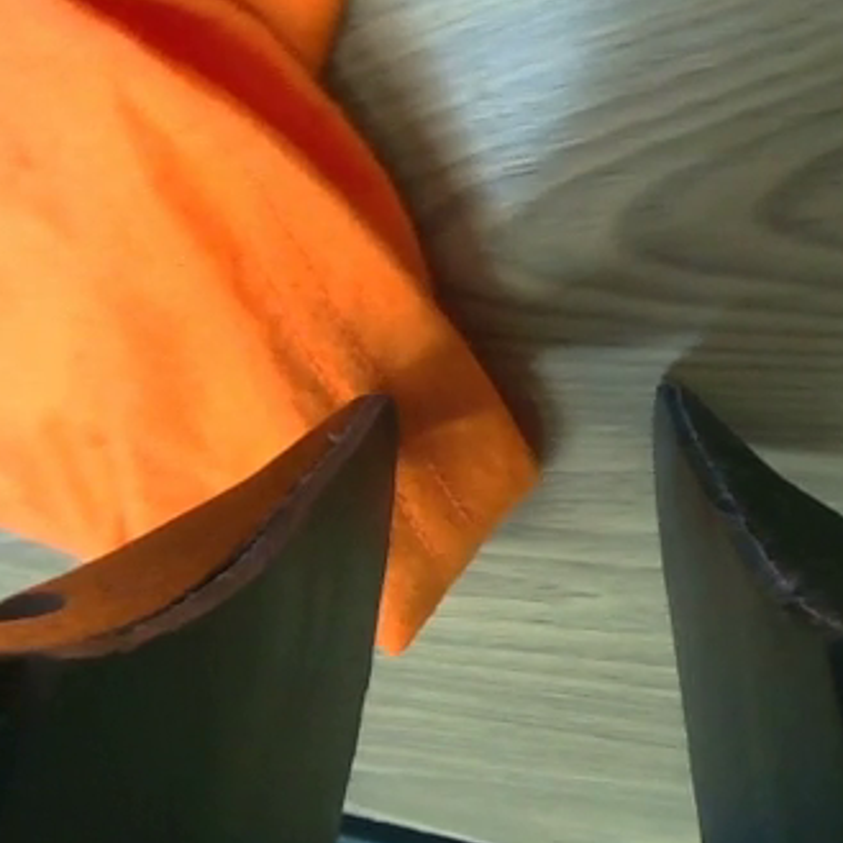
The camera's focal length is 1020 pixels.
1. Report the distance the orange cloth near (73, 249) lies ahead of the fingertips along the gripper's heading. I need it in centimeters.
3.3
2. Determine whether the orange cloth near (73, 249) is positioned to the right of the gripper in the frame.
No
